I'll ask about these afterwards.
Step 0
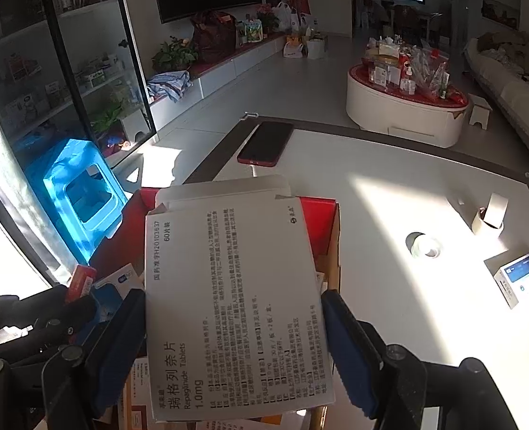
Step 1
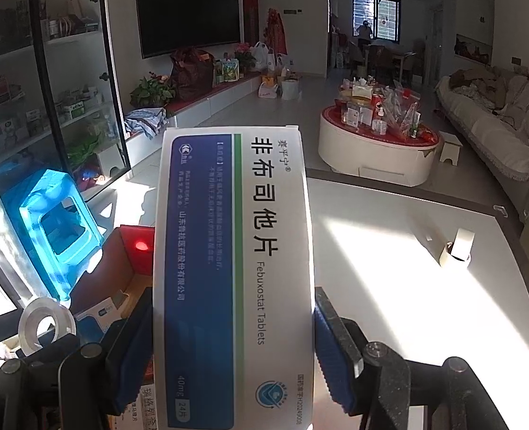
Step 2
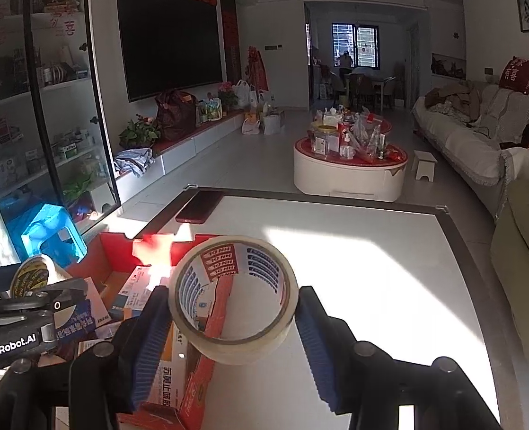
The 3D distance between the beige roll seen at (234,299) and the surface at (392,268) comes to 301 mm.
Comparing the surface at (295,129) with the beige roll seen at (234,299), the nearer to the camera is the beige roll seen at (234,299).
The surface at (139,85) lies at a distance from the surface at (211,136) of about 1096 mm.
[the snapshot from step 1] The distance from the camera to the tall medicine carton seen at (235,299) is 103 mm.
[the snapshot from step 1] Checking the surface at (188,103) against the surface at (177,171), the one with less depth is the surface at (177,171).
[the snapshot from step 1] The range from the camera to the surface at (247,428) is 88 mm.
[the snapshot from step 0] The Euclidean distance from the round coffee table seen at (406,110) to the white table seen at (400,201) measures 1122 mm.
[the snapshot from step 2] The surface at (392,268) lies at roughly 515 mm from the camera.
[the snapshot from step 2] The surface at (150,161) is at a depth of 2009 mm.
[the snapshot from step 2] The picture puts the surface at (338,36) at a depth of 4955 mm.
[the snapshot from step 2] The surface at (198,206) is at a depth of 736 mm.
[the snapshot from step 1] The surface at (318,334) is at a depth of 99 mm.
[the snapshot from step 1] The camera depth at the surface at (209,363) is 94 mm.
